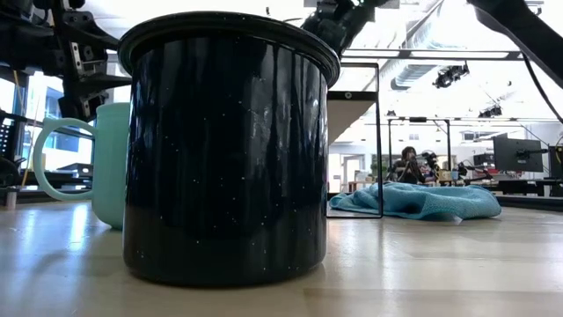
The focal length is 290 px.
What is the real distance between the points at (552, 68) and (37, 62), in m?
0.708
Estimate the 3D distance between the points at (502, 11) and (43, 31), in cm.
66.3
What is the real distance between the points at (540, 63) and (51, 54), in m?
0.696
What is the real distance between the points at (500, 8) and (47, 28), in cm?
65.7
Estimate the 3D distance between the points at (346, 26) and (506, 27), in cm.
29.1
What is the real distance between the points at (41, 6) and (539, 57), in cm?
66.9
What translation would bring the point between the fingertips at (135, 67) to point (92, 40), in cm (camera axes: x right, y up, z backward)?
-3.4, 2.2, 3.4
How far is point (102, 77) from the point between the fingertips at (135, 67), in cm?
5.3
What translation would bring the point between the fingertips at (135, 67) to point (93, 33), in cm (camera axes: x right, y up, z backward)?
-4.6, 4.0, 1.3
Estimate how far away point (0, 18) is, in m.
0.359
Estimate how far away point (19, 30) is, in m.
0.350
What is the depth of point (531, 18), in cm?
44.3
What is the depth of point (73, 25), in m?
0.344
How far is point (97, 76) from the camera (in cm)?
39.4
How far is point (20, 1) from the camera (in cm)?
37.1
